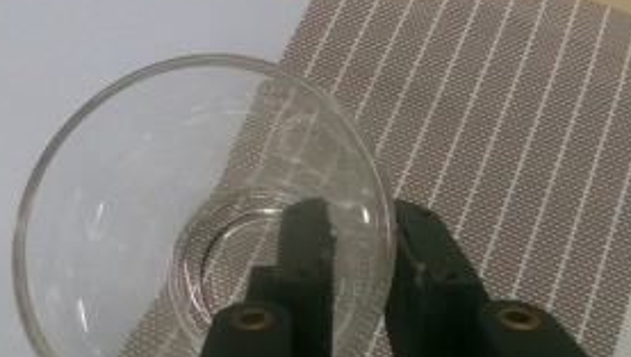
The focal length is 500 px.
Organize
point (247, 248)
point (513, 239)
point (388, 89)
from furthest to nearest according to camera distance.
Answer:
point (388, 89)
point (513, 239)
point (247, 248)

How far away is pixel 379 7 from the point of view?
0.21m

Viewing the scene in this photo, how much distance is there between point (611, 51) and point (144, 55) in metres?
0.19

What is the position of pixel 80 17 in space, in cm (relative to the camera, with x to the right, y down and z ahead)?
(-9.9, -6.8, 21.1)

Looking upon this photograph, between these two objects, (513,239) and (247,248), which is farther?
(513,239)

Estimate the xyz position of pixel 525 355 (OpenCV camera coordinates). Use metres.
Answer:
(0.027, 0.023, 0.062)

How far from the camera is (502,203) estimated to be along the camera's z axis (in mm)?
183

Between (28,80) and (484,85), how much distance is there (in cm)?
18.4

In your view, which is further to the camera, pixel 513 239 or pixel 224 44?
pixel 224 44

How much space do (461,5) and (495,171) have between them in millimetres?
74

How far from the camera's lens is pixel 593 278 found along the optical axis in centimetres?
17.3

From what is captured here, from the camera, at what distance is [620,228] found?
17.9 centimetres

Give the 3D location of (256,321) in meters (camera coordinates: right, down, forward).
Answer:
(-0.009, 0.021, 0.071)

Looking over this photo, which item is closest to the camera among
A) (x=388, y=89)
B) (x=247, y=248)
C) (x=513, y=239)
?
(x=247, y=248)

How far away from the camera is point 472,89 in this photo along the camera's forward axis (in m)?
0.20

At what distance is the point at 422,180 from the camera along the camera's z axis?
0.610 ft

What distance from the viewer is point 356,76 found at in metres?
0.20

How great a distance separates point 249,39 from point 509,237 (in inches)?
5.04

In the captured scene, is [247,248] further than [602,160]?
No

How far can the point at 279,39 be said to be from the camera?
0.21m

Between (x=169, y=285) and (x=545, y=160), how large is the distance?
0.471 feet

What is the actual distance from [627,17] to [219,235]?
0.19 m

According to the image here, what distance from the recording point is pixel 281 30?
20.8cm
